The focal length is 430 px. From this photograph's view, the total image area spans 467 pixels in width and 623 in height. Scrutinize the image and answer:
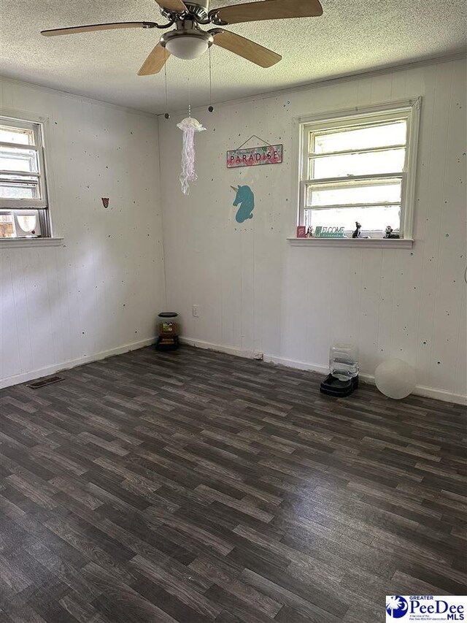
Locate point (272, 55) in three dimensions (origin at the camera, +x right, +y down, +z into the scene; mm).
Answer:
(210, -1378, 2291)

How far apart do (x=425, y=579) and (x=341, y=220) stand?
2.83 m

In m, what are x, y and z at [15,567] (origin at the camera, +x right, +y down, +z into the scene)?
(-0.91, 1.07, 1.78)

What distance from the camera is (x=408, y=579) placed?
66.9 inches

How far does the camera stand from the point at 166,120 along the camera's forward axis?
15.6ft

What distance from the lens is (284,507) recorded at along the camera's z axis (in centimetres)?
214

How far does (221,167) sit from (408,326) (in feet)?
7.90

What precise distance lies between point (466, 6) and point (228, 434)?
2.86m

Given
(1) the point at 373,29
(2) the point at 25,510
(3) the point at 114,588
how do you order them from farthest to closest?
(1) the point at 373,29
(2) the point at 25,510
(3) the point at 114,588

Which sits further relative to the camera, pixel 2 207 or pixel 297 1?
pixel 2 207

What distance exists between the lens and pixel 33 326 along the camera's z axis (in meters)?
3.93

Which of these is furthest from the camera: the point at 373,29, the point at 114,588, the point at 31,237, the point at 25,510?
the point at 31,237

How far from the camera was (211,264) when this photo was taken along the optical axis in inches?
184

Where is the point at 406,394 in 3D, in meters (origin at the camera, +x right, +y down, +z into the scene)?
(1.38, 0.66, 3.40)

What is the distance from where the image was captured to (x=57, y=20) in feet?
8.12

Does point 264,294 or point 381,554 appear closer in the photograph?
point 381,554

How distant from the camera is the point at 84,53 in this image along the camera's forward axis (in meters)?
2.97

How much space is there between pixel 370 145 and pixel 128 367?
3.05 meters

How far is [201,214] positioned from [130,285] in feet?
3.69

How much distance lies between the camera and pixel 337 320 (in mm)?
3887

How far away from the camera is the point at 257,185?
4180mm

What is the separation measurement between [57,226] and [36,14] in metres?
1.93

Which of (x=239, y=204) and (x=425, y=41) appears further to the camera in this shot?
(x=239, y=204)
